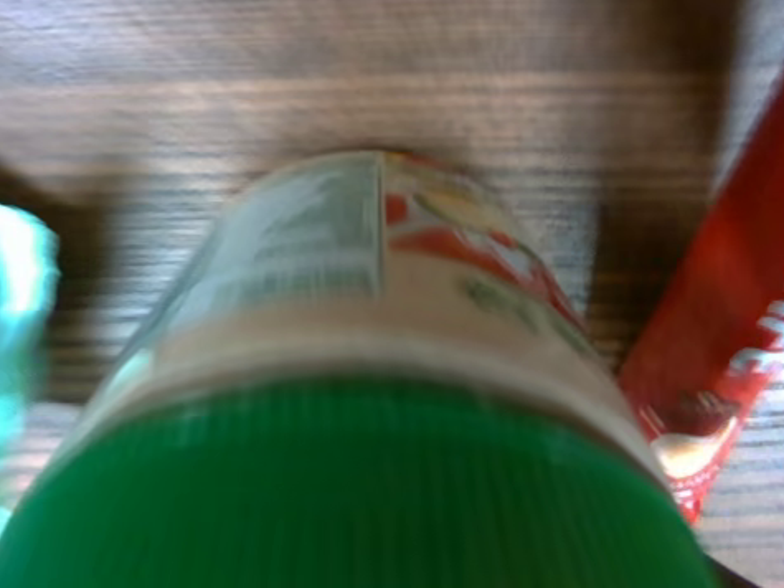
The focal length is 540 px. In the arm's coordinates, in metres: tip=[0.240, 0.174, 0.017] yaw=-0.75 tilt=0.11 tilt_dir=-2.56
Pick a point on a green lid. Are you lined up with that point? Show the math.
Green lid: pixel (344, 481)
Going straight down, the gripper lands at: (358, 384)
Error right in the picture ≈ 0.000 m
Error up in the picture ≈ 0.042 m (measured parallel to the ground, though from here the point appears below the landing spot)
Picture right, in the arm's axes = (cos(yaw), sin(yaw)) = (cos(-0.75), sin(-0.75)) = (0.732, -0.682)
Picture up, in the arm's axes = (-sin(yaw), cos(yaw)) = (0.682, 0.732)
Move = error right × picture right + error up × picture up = 0.000 × (0.732, -0.682) + 0.042 × (0.682, 0.732) = (0.029, 0.031) m
Target = tip + move = (0.240, 0.174) + (0.029, 0.031) = (0.269, 0.205) m
Length of the move = √(0.029² + 0.031²) = 0.042 m
Lined up (within 0.02 m)? 0.042 ≥ 0.02, so no
